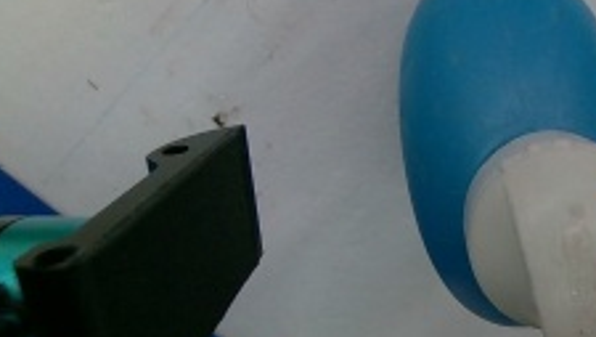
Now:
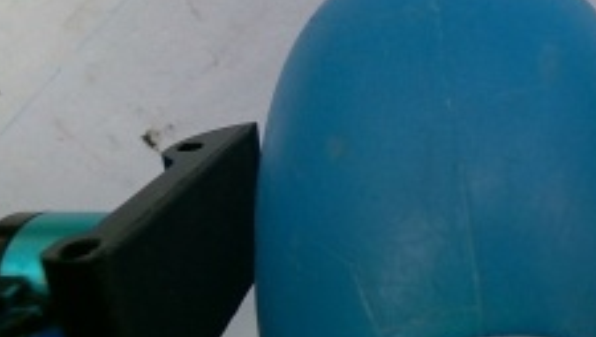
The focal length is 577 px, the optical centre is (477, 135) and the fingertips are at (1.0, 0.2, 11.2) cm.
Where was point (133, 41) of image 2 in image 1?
[205, 41]
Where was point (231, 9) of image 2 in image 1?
[283, 13]
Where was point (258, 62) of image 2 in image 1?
[304, 54]
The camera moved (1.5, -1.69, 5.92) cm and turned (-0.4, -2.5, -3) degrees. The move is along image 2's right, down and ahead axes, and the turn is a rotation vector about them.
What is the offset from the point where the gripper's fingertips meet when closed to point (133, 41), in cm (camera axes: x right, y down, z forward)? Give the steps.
In image 1: (205, 41)
Lens distortion: small
Corrected for the turn = (205, 41) rotated by (0.4, 2.5, 3) degrees = (240, 25)
Disparity in x = 240 - 133 = 107 px
Pixels from centre = 240 - 477 = -237 px
Depth = (focal length * move right - pixels from centre * move ahead) / disparity = (577 * 1.5 - (-237) * 5.92) / 107 = (865.5 - (-1403.04)) / 107 = 2268.54 / 107 = 21.2 cm
Right of the camera = (x - centre x) * depth / focal length = (133 - 477) * 21.2 / 577 = -12.6 cm
Down from the camera = (y - centre y) * depth / focal length = (41 - 135) * 21.2 / 577 = -3.5 cm
Offset = (right, down, depth) - fingertips = (-12.6, -3.5, 21.2) - (1.0, 0.2, 11.2) = (-13.6, -3.7, 10.0) cm
If I closed now, would that point be between the fingertips? no
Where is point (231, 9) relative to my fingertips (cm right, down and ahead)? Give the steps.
In image 1: (283, 13)
Lens distortion: small
Corrected for the turn = (283, 13) rotated by (0.4, 2.5, 3) degrees = (317, 1)
Disparity in x = 317 - 231 = 86 px
Pixels from centre = 317 - 477 = -160 px
Depth = (focal length * move right - pixels from centre * move ahead) / disparity = (577 * 1.5 - (-160) * 5.92) / 86 = (865.5 - (-947.2)) / 86 = 1812.7 / 86 = 21.1 cm
Right of the camera = (x - centre x) * depth / focal length = (231 - 477) * 21.1 / 577 = -9.0 cm
Down from the camera = (y - centre y) * depth / focal length = (9 - 135) * 21.1 / 577 = -4.6 cm
Offset = (right, down, depth) - fingertips = (-9.0, -4.6, 21.1) - (1.0, 0.2, 11.2) = (-10.0, -4.8, 9.9) cm
If I closed now, would that point be between the fingertips? no
